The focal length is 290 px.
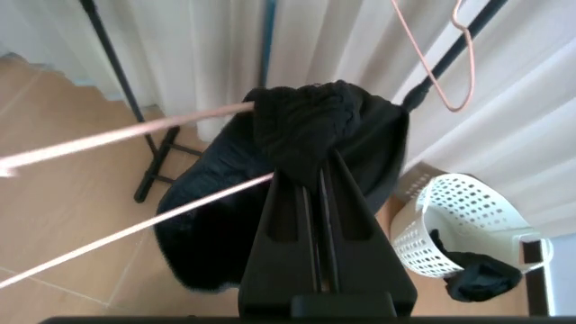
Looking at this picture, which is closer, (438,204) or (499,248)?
(499,248)

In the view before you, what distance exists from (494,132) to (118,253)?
140.4 cm

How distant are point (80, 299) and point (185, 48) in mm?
978

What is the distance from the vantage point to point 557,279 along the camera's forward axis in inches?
48.25

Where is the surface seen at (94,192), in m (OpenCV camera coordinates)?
(-0.802, 0.130, 1.227)

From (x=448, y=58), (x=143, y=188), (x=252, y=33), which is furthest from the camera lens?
(x=143, y=188)

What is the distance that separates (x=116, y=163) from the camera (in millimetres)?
1300

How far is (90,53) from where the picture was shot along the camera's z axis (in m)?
1.173

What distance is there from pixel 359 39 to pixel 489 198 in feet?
2.948

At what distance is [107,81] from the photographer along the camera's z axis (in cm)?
131.8

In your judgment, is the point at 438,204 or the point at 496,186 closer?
the point at 496,186

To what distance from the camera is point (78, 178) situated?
4.075 feet

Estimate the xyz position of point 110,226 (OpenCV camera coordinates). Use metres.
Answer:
(-0.708, 0.264, 1.179)

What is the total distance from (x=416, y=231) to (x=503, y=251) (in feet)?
1.221

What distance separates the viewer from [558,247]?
126.6cm

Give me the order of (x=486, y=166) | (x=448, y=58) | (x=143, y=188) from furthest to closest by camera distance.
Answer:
(x=143, y=188) → (x=486, y=166) → (x=448, y=58)

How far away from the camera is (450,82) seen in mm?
821

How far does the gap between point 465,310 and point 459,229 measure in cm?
33.8

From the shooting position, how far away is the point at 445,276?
114.2 cm

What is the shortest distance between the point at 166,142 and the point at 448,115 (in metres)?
1.138

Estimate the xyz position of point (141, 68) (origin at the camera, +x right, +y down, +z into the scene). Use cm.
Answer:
(-58.5, -37.8, 119.0)

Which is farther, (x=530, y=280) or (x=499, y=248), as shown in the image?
(x=530, y=280)

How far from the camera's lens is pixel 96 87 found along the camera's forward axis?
4.786 feet
